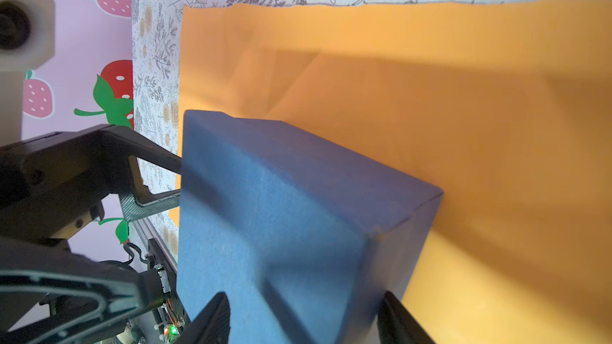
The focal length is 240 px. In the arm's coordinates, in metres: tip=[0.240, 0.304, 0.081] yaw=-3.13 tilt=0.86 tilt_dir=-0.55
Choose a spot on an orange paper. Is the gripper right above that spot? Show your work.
Orange paper: pixel (493, 99)
Going straight down, the gripper lands at: (301, 307)
Offset right in the image ≈ 0.052 m
Offset up in the image ≈ 0.078 m
Image right, in the arm's axes = (cos(yaw), sin(yaw)) = (cos(-3.13), sin(-3.13)) = (-1.000, -0.012)
Image up, in the arm's axes = (-sin(yaw), cos(yaw)) = (0.012, -1.000)
Move = offset right × image right + offset up × image up = 0.052 × (-1.000, -0.012) + 0.078 × (0.012, -1.000) = (-0.051, -0.079) m
New position = tip + move = (0.240, 0.304) + (-0.051, -0.079) = (0.189, 0.225) m
Length of the move = √((-0.051)² + (-0.079)²) = 0.094 m
Lined up (within 0.02 m)? 0.094 ≥ 0.02, so no
